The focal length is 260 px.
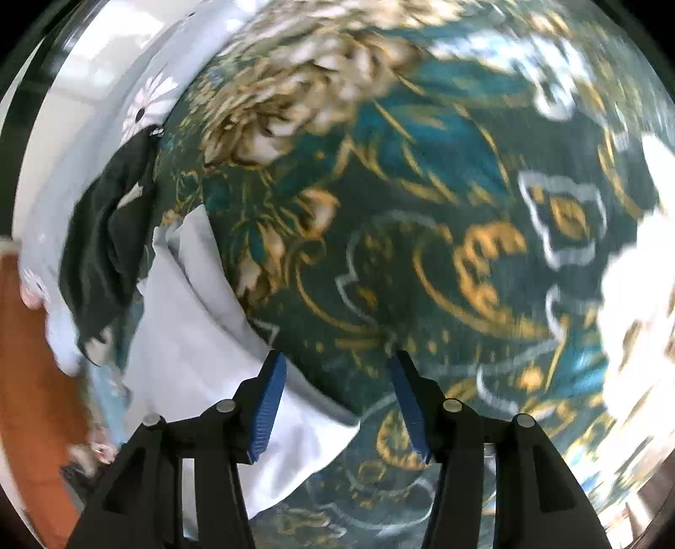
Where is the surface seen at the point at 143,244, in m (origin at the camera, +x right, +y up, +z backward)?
(-0.257, 0.058, -0.276)

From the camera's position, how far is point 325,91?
6.28 inches

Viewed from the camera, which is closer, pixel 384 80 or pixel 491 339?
pixel 491 339

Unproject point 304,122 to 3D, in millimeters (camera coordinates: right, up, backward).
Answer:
(-24, 123, -165)

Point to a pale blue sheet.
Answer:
[84,139]

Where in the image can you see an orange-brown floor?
(29, 380)

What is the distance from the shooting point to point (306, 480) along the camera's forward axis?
0.153 m

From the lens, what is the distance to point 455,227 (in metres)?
0.117

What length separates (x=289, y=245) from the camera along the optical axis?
0.162 meters

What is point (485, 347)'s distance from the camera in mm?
107

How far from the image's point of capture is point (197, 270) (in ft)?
0.575

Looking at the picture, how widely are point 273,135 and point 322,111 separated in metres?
0.045

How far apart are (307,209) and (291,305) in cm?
6.1

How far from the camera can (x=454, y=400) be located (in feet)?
0.252

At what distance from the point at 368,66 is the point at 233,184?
14.6cm

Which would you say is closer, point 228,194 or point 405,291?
point 405,291

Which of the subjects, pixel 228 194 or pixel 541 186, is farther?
pixel 228 194

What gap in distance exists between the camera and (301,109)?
16.8 centimetres

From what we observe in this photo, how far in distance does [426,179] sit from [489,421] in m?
0.116
